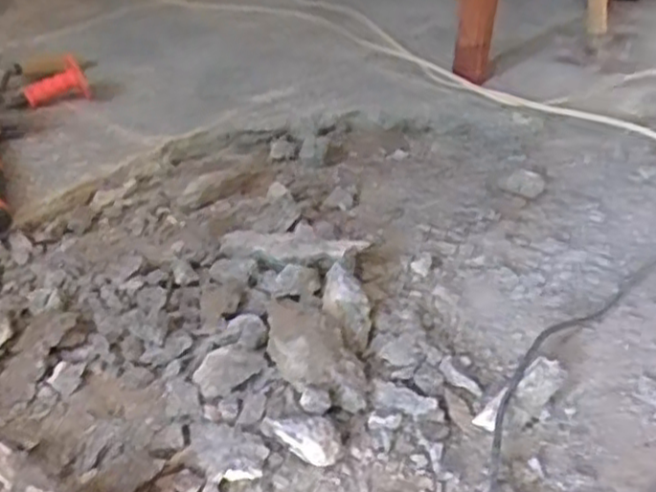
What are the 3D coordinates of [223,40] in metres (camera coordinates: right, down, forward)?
(-0.207, -0.407, 1.488)

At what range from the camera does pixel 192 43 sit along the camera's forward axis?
1.468 m

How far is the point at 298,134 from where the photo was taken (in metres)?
1.167

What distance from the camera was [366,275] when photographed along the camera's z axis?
970mm

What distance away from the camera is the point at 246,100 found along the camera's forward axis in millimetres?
1342

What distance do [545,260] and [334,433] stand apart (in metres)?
0.450

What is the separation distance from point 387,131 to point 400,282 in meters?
0.369

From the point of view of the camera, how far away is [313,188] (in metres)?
1.161

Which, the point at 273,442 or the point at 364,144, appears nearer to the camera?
the point at 273,442

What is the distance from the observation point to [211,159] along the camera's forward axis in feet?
3.885

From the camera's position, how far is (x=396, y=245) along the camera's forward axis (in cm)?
102.1

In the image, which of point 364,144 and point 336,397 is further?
point 364,144

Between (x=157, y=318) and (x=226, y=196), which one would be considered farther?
(x=226, y=196)

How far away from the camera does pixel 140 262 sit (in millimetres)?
906

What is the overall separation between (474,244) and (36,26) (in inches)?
35.24

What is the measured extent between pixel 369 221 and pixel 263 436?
0.441m

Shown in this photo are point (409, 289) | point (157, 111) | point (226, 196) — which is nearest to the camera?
point (409, 289)

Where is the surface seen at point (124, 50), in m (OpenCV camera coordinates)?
(-0.359, -0.347, 1.330)

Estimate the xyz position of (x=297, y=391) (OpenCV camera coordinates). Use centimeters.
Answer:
(-3.1, 14.6, 74.9)

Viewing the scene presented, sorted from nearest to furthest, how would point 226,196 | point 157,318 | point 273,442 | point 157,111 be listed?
point 273,442, point 157,318, point 226,196, point 157,111

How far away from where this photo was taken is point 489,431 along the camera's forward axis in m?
0.752

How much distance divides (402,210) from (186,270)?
356 millimetres

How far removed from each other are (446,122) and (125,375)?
79.1 cm
